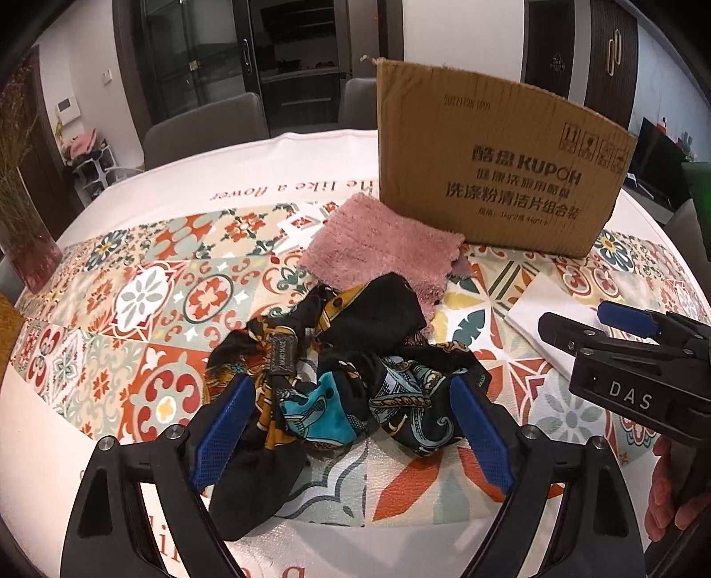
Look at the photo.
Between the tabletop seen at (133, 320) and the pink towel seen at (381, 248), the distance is 23.4 cm.
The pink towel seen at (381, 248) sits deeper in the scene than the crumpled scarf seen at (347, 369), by 7.0 cm.
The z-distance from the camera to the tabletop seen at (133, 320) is 19.6 cm.
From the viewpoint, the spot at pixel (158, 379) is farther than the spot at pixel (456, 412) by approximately 5.8 cm.
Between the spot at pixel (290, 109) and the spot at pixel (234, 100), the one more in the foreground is the spot at pixel (234, 100).
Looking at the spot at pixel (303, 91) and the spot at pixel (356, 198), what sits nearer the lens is the spot at pixel (356, 198).
